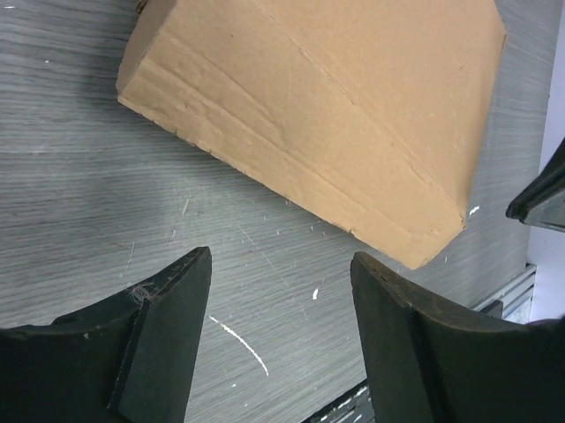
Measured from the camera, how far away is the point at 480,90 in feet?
0.92

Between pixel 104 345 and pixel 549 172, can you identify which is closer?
pixel 104 345

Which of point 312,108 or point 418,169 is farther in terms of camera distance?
point 418,169

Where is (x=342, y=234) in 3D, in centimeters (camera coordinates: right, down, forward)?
(5.1, 1.9, 29.7)

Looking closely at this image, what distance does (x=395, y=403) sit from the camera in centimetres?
9.1

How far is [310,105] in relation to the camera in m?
0.17

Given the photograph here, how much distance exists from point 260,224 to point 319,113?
0.313ft

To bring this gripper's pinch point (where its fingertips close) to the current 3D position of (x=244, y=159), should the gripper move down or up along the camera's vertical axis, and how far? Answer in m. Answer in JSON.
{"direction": "up", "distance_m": 0.042}

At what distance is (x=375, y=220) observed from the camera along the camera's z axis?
233 mm

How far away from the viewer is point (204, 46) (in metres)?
0.13

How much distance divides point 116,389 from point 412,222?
22.5 centimetres

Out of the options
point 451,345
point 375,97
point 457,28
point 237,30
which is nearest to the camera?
point 451,345

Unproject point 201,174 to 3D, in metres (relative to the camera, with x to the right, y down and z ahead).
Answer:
(-0.048, -0.023, 0.205)

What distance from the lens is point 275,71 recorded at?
14.9 cm

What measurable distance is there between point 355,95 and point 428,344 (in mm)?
137

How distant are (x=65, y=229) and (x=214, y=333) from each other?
112mm

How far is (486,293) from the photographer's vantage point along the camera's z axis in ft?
1.81

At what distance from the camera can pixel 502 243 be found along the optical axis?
56.5 centimetres

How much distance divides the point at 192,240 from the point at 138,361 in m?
0.13

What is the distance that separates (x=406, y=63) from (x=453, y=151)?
85 millimetres

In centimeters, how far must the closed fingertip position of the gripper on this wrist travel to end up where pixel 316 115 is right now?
7.0

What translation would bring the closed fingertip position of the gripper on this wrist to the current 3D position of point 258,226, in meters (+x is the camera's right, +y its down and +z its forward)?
(-0.015, -0.007, 0.088)

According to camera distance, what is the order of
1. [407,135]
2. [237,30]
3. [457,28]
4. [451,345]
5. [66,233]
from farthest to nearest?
[457,28] → [407,135] → [66,233] → [237,30] → [451,345]

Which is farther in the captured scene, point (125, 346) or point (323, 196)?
point (323, 196)

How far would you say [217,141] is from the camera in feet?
0.50

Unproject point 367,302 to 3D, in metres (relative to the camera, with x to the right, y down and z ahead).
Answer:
(0.029, 0.031, 0.120)

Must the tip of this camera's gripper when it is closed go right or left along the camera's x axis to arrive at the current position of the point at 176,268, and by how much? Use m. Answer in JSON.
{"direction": "left", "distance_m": 0.034}
